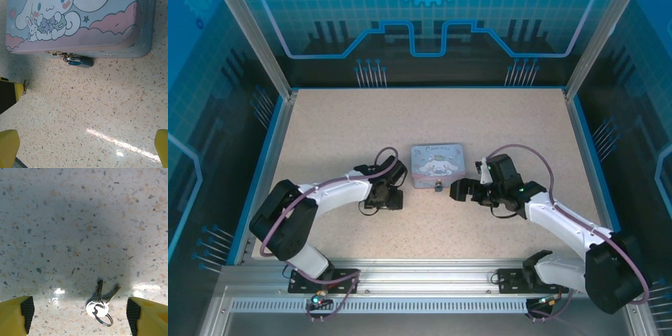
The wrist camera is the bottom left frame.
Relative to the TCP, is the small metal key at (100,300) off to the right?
yes

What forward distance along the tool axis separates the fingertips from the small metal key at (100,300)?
1.1cm

